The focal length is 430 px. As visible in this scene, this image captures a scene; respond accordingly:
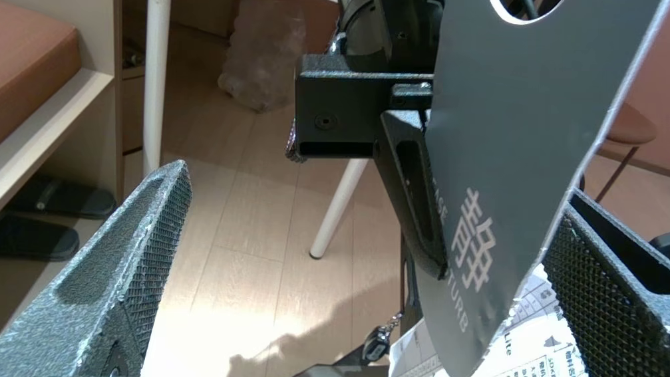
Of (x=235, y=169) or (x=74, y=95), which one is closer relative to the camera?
(x=74, y=95)

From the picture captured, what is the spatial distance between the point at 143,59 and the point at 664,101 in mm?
2141

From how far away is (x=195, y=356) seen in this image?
90.7 centimetres

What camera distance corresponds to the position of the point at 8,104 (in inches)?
23.48

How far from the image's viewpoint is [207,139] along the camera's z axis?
1376 mm

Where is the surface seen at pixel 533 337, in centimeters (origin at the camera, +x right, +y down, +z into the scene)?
(14.1, 10.6, 30.9)

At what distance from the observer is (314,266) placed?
1.20 m

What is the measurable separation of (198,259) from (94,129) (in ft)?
1.28

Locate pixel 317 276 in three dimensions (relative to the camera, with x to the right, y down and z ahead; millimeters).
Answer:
(-47, 242, 1178)

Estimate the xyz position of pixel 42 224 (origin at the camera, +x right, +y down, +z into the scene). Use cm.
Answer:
(-62.3, 7.7, 88.5)

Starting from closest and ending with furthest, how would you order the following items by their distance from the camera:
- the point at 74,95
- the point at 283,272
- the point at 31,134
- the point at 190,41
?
1. the point at 31,134
2. the point at 74,95
3. the point at 283,272
4. the point at 190,41

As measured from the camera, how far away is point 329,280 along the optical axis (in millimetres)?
1186

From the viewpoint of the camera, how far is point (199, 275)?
40.91 inches

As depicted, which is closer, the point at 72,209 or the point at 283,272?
the point at 72,209

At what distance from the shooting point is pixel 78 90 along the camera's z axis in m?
0.75

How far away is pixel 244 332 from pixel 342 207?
14.95 inches

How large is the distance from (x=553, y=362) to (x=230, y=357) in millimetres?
789

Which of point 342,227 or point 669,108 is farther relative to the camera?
point 669,108

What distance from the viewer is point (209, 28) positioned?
183.4cm

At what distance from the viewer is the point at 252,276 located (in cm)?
109.7

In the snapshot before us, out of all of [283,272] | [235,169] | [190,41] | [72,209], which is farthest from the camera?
[190,41]

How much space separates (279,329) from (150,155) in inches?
20.04

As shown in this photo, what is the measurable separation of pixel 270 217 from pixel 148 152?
1.342 ft
